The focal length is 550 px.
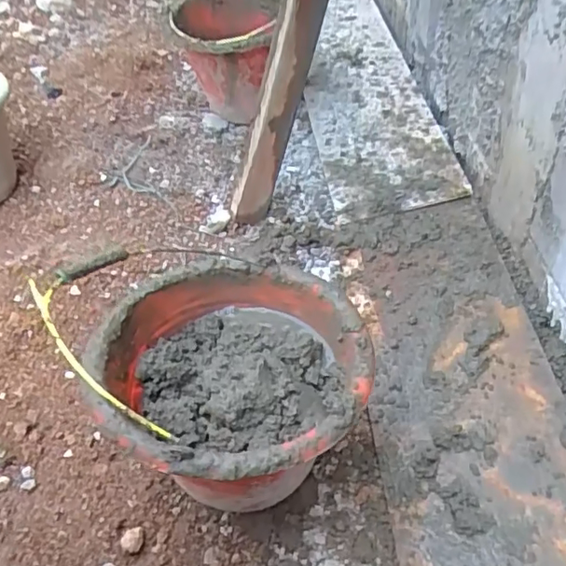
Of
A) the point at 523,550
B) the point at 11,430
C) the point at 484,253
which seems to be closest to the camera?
the point at 523,550

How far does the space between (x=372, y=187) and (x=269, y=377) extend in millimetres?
551

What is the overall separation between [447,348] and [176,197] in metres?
0.57

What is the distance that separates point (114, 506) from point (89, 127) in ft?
2.84

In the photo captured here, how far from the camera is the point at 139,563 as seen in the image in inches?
23.98

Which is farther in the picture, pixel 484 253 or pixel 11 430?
pixel 484 253

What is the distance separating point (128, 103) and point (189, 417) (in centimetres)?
93.0

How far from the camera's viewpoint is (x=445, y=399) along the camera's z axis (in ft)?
2.35

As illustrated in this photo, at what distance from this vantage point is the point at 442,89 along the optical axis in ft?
3.88

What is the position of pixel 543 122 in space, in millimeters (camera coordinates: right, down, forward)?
(364, -224, 764)

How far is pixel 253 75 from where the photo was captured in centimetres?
118.0

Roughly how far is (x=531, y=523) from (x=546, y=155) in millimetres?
485

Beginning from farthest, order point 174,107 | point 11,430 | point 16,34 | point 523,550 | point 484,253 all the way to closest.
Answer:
point 16,34
point 174,107
point 484,253
point 11,430
point 523,550

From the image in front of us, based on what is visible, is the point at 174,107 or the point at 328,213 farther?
the point at 174,107

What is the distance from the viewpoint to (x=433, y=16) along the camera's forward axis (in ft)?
3.89

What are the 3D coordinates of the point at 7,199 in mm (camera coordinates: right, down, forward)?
(-515, -156, 1093)

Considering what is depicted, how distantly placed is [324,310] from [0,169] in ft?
2.47

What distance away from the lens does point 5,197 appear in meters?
1.09

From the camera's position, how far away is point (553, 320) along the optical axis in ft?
2.53

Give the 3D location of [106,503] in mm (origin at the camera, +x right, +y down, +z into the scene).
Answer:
(-208, 261, 657)

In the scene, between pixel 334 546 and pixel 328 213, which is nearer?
pixel 334 546

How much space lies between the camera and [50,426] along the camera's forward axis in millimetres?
738

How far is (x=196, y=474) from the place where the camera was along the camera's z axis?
1.565 feet
